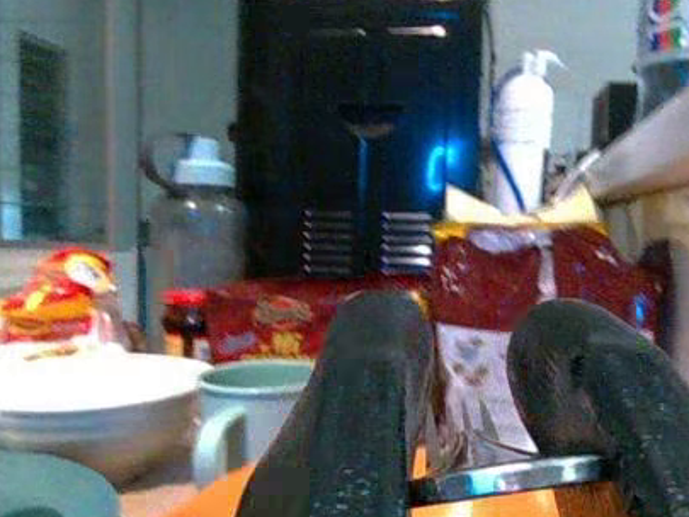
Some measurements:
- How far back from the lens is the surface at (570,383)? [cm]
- About 7.6cm
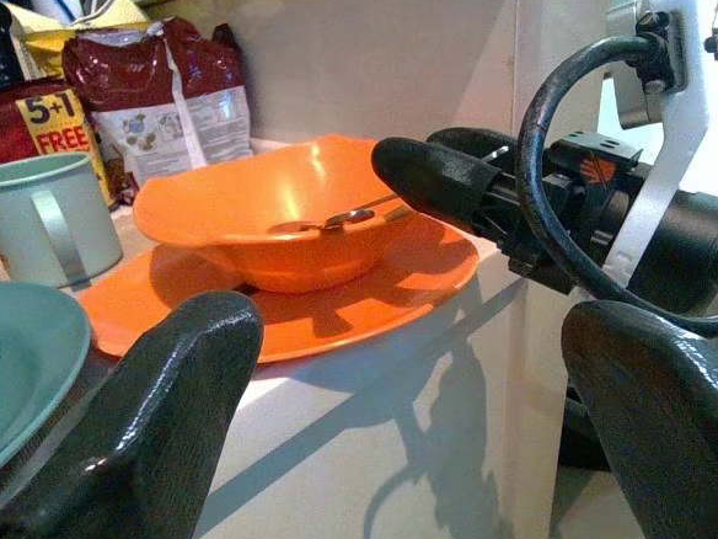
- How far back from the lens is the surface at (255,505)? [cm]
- About 25.9cm
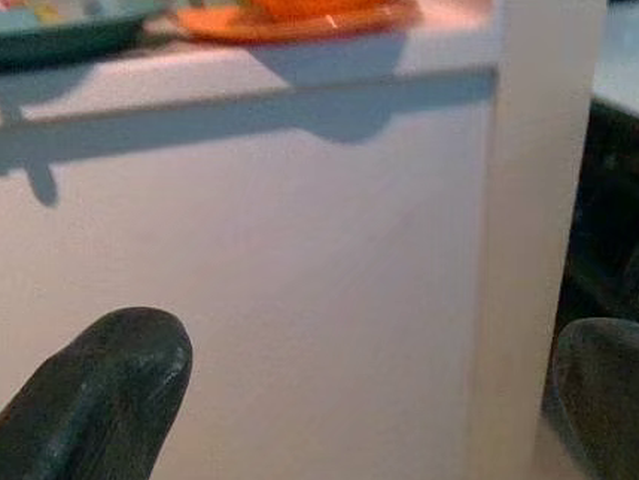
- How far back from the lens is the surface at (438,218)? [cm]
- About 56.6cm
